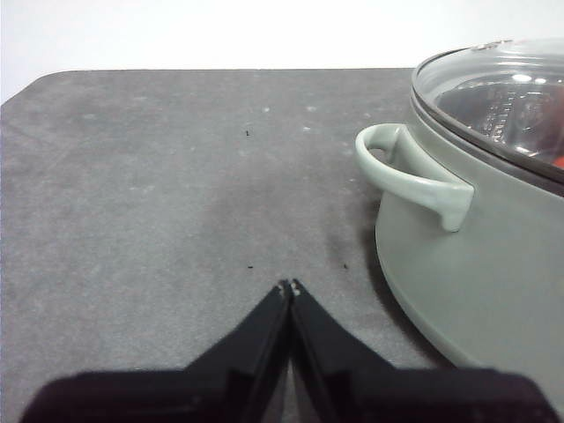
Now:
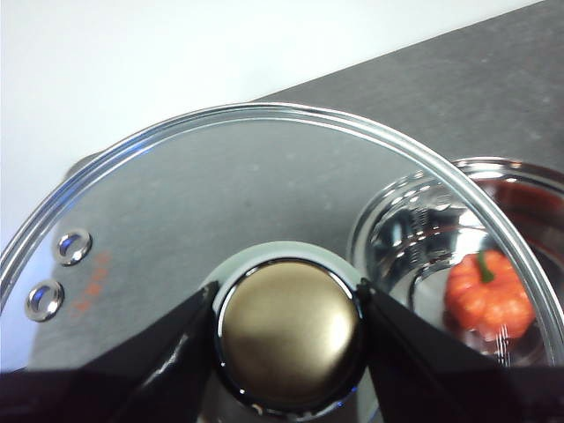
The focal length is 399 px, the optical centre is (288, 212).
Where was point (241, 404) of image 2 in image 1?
moved
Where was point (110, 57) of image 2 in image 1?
out of view
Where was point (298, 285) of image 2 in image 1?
out of view
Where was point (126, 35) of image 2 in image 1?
out of view
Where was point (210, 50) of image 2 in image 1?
out of view
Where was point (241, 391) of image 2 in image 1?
moved
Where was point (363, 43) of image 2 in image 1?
[407, 34]
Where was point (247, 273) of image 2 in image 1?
moved
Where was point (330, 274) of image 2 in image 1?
moved
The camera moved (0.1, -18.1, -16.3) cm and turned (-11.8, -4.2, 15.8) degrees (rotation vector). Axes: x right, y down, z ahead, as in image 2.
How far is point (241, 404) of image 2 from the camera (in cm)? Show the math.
Same point in image 1: it moved, so can't triangulate
Depth by eye ≈ 10.3 cm
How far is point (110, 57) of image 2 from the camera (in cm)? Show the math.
Same point in image 1: out of view, so can't triangulate
Depth by eye ≈ 70.9 cm
